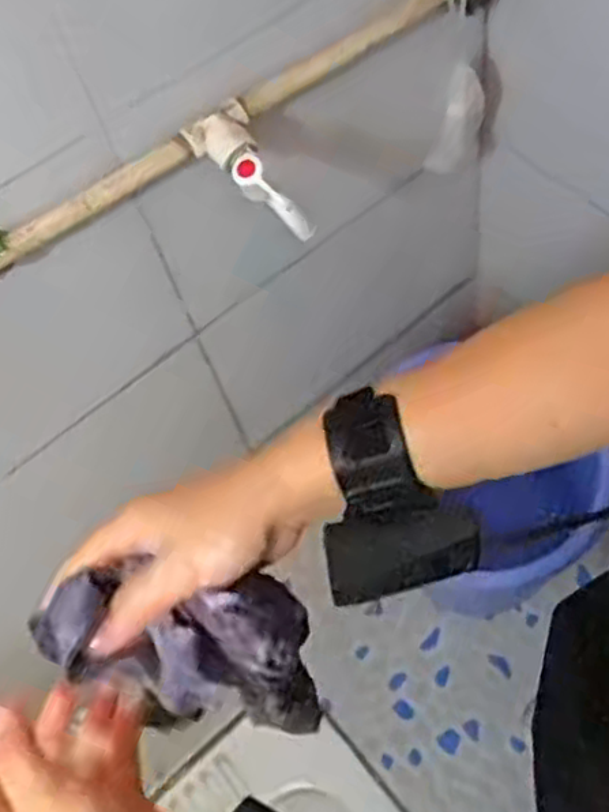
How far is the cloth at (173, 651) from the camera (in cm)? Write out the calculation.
Edge pixels: (29, 622), (307, 638)
Real size ≈ 12.8 cm
Size in pixels = √((307 − 29)² + (638 − 622)²) = 278 px
Focal length ≈ 860 px
Distance from the camera = focal length × real size / size in pixels = 860 × 12.8 / 278 = 39.6 cm
